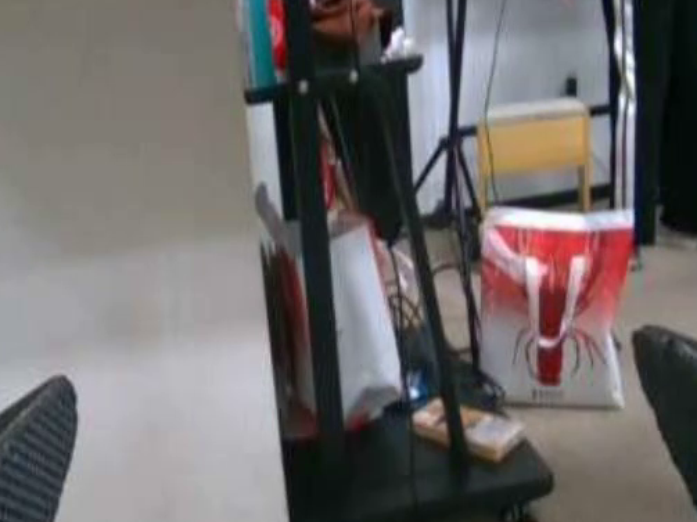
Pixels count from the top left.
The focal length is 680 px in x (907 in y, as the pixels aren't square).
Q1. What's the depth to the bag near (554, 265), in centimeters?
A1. 136.4 centimeters

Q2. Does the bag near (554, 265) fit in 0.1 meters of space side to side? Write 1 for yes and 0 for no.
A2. 0

